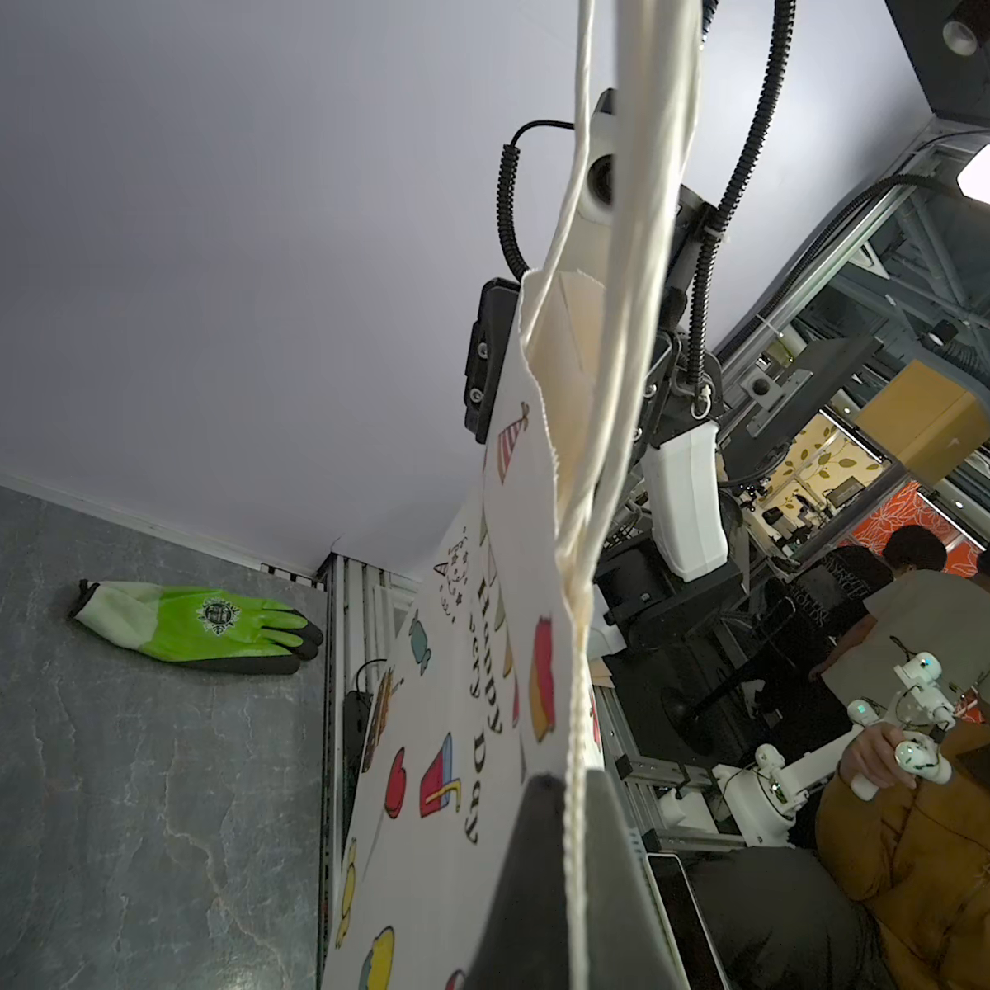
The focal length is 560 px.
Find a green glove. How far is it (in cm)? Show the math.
Position in the image: (195, 627)
Edges: (192, 667), (200, 588)
Size in the image = sqrt((200 - 192)**2 + (667 - 588)**2) = 79 px
True size ~ 8.1 cm
Distance = focal length * true size / size in the image = 560 * 8.1 / 79 = 57.4 cm
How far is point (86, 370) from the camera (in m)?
0.554
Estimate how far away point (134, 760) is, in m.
0.475
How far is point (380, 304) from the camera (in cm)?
61.2
